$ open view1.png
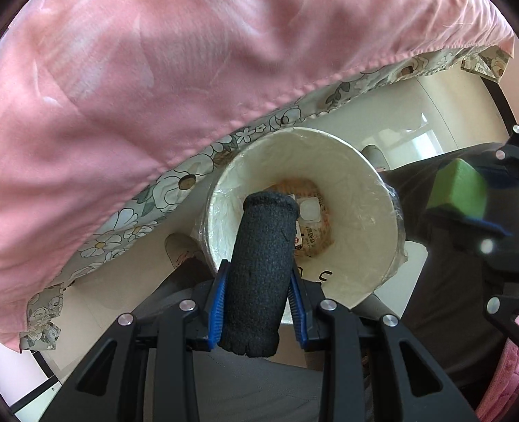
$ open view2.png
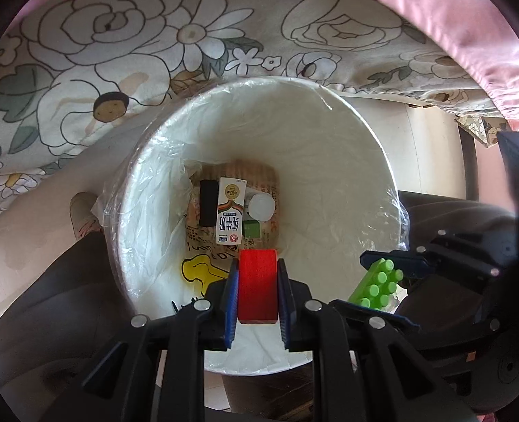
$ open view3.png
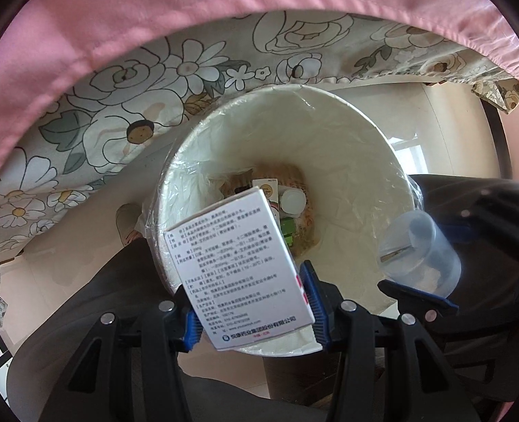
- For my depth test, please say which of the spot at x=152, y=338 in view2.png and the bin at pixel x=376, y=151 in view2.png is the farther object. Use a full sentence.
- Of the pair the spot at x=152, y=338 in view2.png and the bin at pixel x=376, y=151 in view2.png, the one farther out is the bin at pixel x=376, y=151 in view2.png.
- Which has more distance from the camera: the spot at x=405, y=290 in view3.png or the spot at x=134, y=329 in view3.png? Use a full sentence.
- Seen from the camera, of the spot at x=134, y=329 in view3.png and the spot at x=405, y=290 in view3.png the further one is the spot at x=405, y=290 in view3.png.
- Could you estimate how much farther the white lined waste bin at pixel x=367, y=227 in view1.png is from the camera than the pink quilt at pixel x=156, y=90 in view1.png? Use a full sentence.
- Subtracting the depth of the pink quilt at pixel x=156, y=90 in view1.png from that of the white lined waste bin at pixel x=367, y=227 in view1.png gives 208 millimetres.
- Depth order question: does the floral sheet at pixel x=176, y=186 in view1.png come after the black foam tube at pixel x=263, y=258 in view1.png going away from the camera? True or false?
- true
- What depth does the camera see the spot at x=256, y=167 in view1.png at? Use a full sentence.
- The z-distance from the camera to the spot at x=256, y=167 in view1.png is 314 millimetres.
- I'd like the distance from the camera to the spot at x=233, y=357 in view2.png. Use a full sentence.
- The z-distance from the camera to the spot at x=233, y=357 in view2.png is 162 millimetres.
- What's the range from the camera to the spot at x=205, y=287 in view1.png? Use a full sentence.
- The range from the camera to the spot at x=205, y=287 in view1.png is 95 millimetres.
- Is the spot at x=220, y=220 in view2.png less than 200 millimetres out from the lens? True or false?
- false
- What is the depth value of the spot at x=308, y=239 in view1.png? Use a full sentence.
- By my estimate, the spot at x=308, y=239 in view1.png is 511 millimetres from the camera.
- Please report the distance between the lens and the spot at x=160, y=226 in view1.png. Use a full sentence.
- The distance from the camera to the spot at x=160, y=226 in view1.png is 548 millimetres.
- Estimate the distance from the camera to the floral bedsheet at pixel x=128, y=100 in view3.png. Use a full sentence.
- The camera is separated from the floral bedsheet at pixel x=128, y=100 in view3.png by 107 millimetres.
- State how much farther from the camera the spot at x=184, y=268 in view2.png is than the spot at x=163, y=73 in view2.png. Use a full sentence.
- The difference in camera distance, the spot at x=184, y=268 in view2.png minus the spot at x=163, y=73 in view2.png, is 156 millimetres.
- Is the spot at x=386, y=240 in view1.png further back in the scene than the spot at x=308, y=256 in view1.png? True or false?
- false
